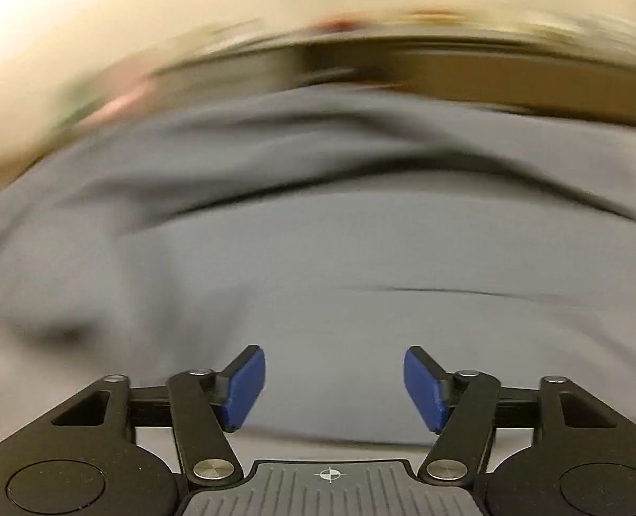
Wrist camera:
**Tell me the depth offset from the point at (290, 14) to the point at (27, 158). Measure in meters. Roughly is fine. Format: JSON**
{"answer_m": 0.9}

**How much further from the lens than the point at (265, 84) is the point at (88, 75)? Measure in meters. Roughly is fine. Format: JSON**
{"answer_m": 0.4}

**which one closer to camera, the point at (418, 92) or the point at (78, 97)? Format: JSON**
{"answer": "point at (418, 92)"}

**Estimate the real-world distance between the point at (88, 75) and the point at (27, 158). Measure in meters. Roughly is fine. Format: JSON**
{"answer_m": 1.1}

**Does the point at (562, 107) fall at a range of less than 0.6 metres from the camera? Format: JSON**
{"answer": false}

**The point at (78, 97) from the point at (265, 84), distance? Measure in meters. Roughly is fine. Format: JSON**
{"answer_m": 1.5}

